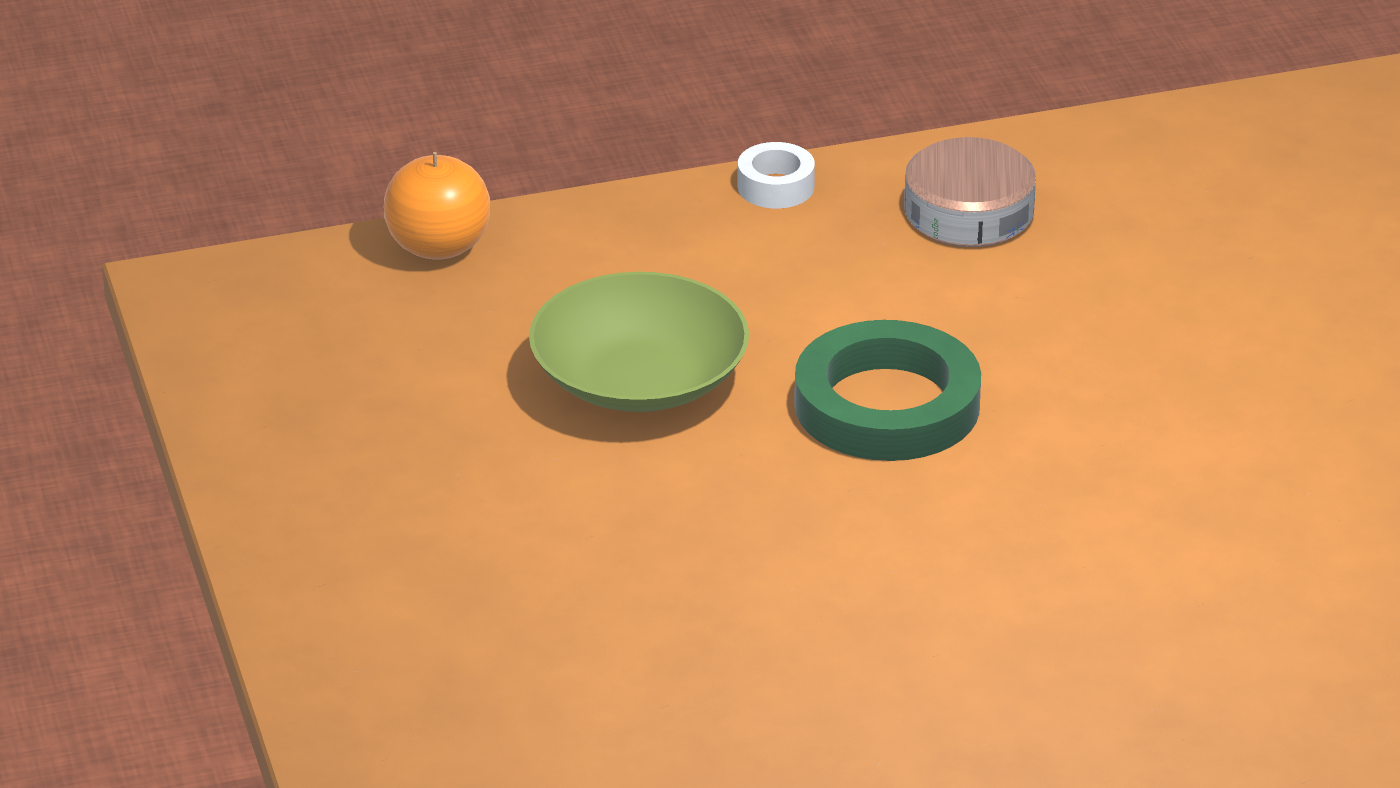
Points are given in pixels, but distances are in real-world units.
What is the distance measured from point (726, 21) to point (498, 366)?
1912mm

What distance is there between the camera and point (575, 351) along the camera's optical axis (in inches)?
114.56

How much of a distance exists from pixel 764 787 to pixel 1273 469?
428 millimetres

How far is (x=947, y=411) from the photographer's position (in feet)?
9.290

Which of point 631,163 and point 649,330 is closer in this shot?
point 649,330

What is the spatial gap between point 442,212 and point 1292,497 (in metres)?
0.575

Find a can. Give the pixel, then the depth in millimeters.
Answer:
(969,192), 3005 millimeters

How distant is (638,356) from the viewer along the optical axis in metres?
2.912

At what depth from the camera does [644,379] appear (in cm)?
289.2

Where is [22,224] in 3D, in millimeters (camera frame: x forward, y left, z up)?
(4482, 654, 164)

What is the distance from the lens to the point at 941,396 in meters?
2.844

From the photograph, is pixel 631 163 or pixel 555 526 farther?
pixel 631 163

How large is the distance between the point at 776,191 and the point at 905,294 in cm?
12.8

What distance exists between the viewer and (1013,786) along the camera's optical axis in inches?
101.92

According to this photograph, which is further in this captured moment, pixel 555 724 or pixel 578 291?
pixel 578 291

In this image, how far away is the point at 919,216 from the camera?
301.8 cm

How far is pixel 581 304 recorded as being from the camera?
115.16 inches

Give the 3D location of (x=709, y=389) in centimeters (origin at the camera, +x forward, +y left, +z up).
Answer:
(284.8, -0.6, 0.3)
